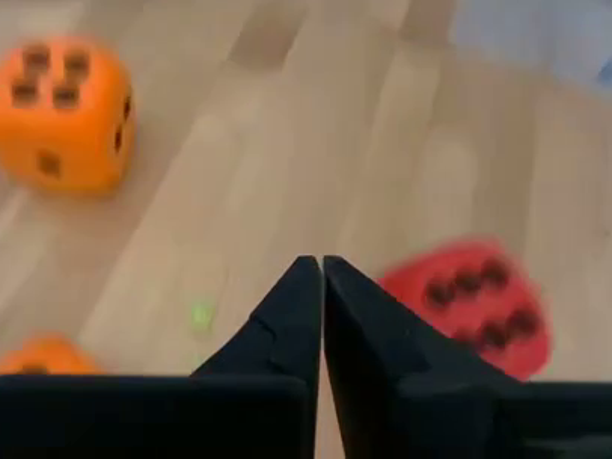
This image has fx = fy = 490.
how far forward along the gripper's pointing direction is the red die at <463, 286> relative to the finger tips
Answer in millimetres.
180 mm.

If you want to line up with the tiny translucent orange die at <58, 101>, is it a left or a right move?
Left.

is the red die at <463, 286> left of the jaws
No.

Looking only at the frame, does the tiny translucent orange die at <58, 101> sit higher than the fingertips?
Yes.

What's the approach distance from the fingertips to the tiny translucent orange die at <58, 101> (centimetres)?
20.8 cm.

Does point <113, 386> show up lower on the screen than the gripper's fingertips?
Yes.

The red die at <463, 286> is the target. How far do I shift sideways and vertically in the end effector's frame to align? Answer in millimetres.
Right: 116 mm and down: 109 mm.

